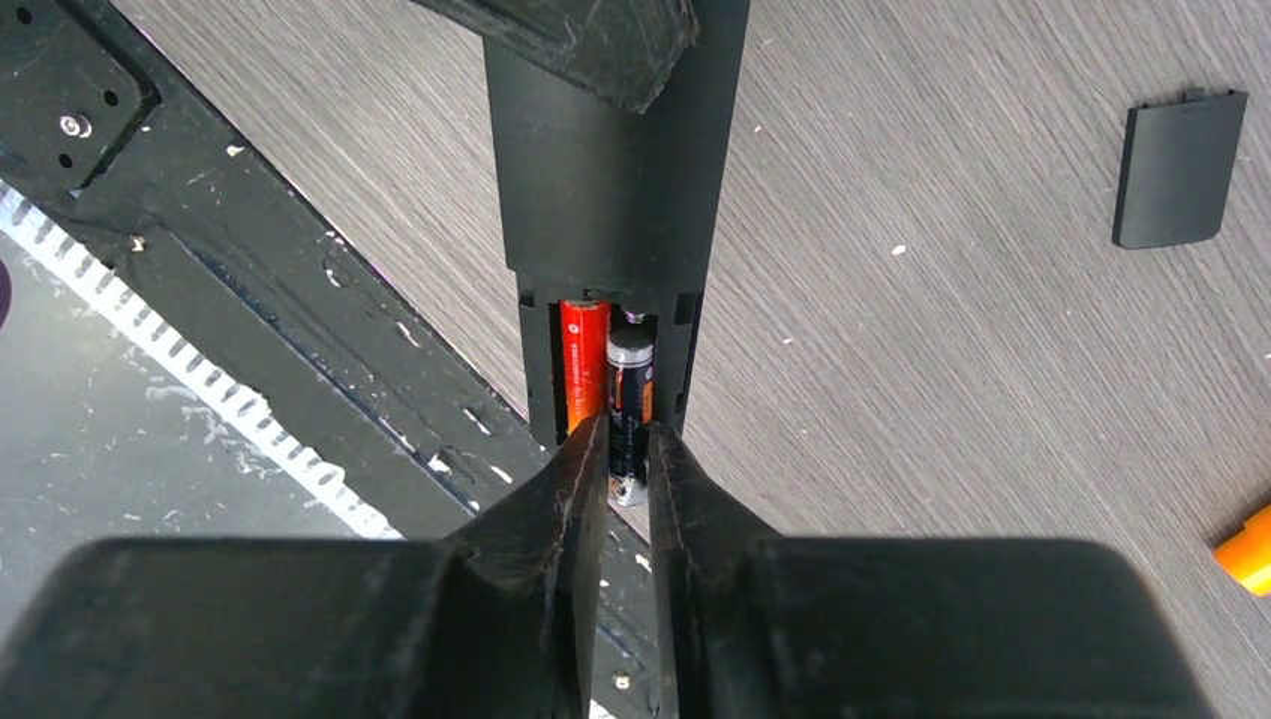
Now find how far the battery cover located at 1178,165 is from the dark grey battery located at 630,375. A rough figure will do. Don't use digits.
two hundred fifty-five millimetres
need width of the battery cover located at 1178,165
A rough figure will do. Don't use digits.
forty-two millimetres
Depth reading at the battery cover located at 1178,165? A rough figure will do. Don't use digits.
two hundred fifty-one millimetres
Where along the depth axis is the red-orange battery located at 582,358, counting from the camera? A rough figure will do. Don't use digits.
one hundred thirty-four millimetres
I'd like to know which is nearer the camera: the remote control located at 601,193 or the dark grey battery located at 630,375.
the remote control
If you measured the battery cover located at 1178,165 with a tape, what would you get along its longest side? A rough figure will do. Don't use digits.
sixty millimetres
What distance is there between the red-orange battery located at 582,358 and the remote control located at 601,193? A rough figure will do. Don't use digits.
forty millimetres
